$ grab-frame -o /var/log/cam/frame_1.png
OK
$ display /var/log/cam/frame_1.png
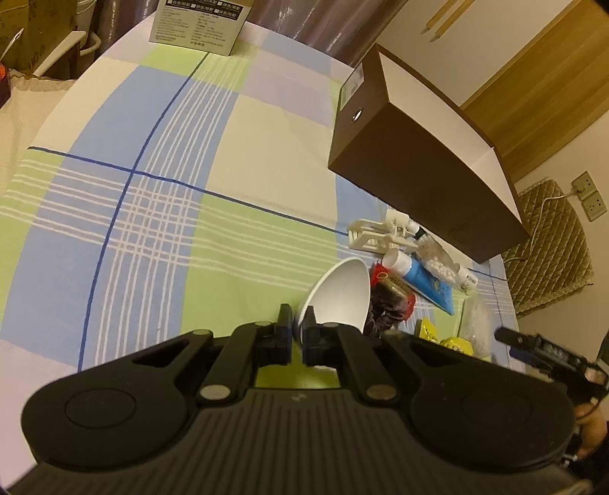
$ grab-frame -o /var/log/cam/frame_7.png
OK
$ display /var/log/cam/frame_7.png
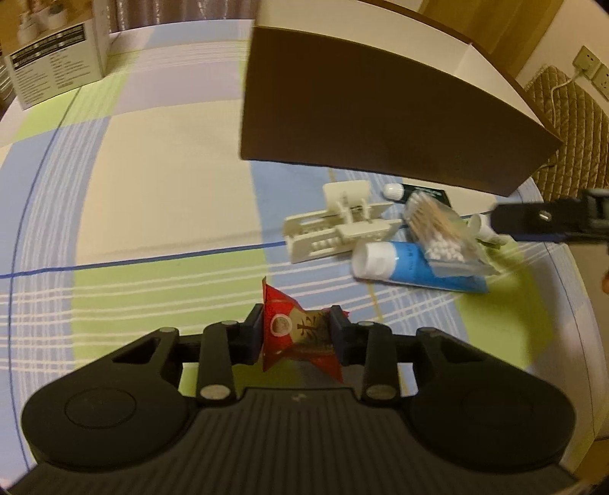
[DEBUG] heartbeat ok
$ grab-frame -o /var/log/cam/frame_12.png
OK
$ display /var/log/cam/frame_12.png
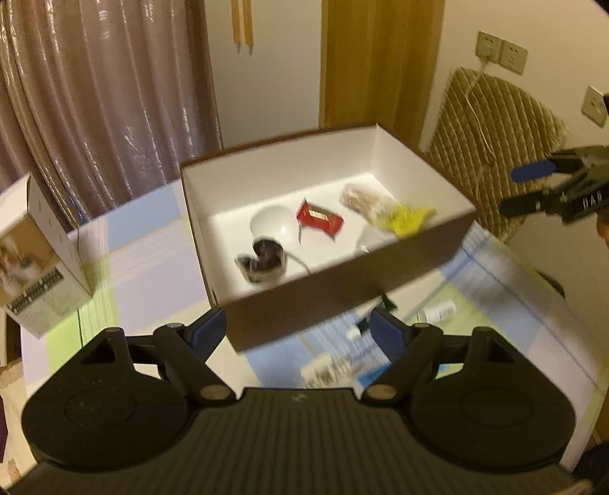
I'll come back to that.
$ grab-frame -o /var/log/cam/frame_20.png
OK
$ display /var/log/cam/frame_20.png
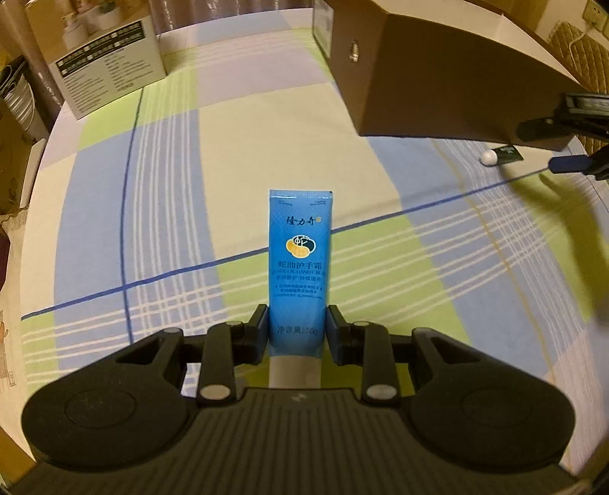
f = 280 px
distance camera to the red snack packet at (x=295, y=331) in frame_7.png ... 0.14m
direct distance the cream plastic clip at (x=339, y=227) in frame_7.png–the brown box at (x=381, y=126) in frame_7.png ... 0.10m
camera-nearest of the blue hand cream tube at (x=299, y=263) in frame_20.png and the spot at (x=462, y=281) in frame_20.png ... the blue hand cream tube at (x=299, y=263) in frame_20.png
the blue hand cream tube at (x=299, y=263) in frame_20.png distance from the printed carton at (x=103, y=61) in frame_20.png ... 0.32m
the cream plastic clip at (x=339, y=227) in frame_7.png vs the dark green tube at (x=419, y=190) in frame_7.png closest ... the cream plastic clip
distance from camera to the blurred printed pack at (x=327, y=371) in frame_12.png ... 0.26m
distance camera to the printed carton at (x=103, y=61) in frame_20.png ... 0.21m
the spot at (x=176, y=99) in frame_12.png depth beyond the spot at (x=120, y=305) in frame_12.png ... 0.79m
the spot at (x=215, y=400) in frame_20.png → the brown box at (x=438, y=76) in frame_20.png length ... 0.24m
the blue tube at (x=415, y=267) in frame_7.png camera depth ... 0.19m
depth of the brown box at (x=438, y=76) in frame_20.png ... 0.18m
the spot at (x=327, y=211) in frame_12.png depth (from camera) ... 0.43m
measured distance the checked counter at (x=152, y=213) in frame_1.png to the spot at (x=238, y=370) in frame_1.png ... 0.19m
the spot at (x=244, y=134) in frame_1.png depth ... 0.31m
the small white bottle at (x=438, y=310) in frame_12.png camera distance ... 0.32m
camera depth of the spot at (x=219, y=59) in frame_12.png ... 0.97m
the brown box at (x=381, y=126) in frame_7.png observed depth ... 0.21m
